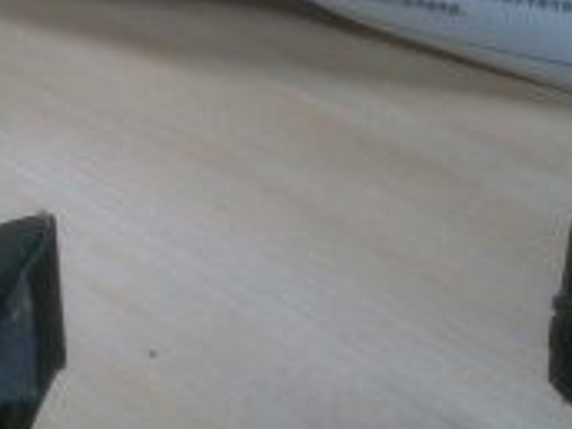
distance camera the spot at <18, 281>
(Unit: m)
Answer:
0.08
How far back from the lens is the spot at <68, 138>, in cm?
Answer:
17
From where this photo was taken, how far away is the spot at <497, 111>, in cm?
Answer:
17
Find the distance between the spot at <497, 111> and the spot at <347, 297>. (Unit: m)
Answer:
0.06
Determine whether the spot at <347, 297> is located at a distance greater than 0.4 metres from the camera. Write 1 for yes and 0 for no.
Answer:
0
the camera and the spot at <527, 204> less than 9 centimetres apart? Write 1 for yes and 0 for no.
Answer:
0
